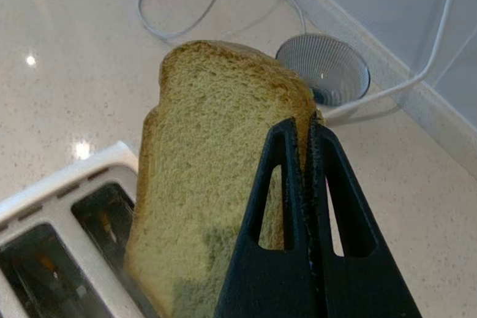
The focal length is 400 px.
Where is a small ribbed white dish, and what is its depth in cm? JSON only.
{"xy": [323, 68], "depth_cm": 50.3}
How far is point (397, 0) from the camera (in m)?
0.49
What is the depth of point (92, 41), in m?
0.50
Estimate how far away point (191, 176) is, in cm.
15.5
